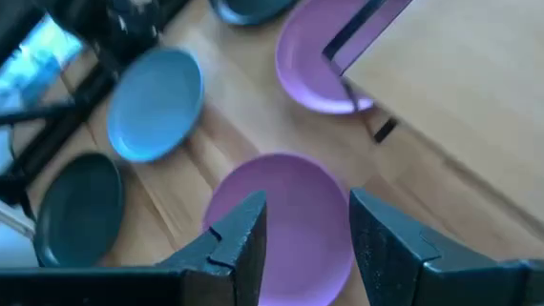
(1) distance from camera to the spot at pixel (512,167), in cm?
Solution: 17.8 cm
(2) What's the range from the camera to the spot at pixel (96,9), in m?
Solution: 0.498 m
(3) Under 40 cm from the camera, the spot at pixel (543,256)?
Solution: yep
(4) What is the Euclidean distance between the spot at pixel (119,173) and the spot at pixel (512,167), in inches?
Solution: 19.9 in
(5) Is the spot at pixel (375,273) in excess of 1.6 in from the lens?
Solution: yep
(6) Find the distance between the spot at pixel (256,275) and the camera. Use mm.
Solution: 80 mm
